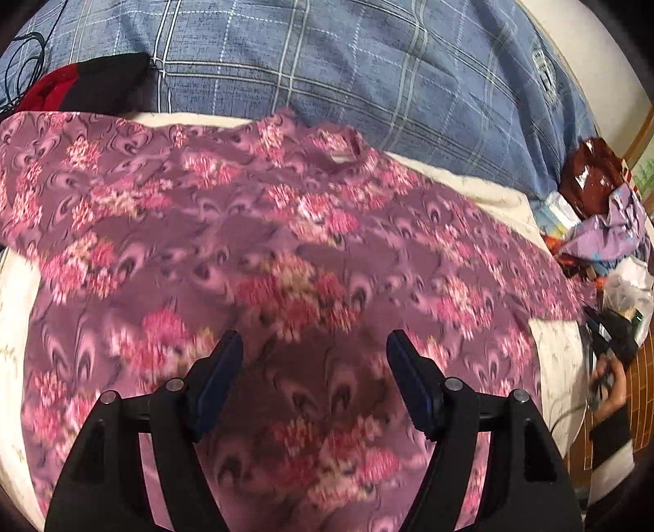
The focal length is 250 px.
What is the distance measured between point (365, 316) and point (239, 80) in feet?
0.849

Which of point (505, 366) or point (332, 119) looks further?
point (332, 119)

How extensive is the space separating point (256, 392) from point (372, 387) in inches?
2.62

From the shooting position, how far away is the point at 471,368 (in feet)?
0.530

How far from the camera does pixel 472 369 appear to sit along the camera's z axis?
6.36 inches

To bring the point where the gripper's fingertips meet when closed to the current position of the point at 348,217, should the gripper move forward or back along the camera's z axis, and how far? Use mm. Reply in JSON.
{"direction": "forward", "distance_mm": 67}

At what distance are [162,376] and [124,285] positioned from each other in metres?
0.056

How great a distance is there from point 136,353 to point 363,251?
0.162 metres

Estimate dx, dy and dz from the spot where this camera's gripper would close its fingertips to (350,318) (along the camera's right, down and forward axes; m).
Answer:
(0.020, -0.005, 0.021)

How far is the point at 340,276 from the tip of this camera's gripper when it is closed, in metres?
0.048

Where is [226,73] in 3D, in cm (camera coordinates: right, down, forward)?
(-9.5, -20.5, 19.0)

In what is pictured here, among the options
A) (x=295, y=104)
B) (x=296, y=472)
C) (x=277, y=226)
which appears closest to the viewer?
(x=296, y=472)

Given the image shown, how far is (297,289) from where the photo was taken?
150mm

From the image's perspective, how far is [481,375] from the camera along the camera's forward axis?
16.1 cm

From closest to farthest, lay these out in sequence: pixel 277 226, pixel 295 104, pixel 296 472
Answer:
pixel 296 472 → pixel 277 226 → pixel 295 104

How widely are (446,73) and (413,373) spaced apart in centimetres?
32.0

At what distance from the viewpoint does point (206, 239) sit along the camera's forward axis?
0.480 feet

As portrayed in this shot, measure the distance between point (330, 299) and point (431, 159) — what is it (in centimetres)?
27.1

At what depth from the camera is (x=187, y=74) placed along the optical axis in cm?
17.8

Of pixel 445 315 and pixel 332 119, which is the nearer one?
pixel 445 315

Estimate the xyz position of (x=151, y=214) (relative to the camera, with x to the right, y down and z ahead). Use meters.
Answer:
(-0.113, -0.037, 0.140)

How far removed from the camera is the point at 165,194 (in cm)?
15.4

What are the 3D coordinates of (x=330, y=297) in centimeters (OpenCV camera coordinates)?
(0.8, 1.7, 15.4)

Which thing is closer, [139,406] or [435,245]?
[139,406]

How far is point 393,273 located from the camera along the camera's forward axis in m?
0.182

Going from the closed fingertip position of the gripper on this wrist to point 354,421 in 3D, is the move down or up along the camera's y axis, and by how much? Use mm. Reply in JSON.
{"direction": "down", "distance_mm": 49}

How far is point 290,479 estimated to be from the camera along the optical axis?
9.3 centimetres
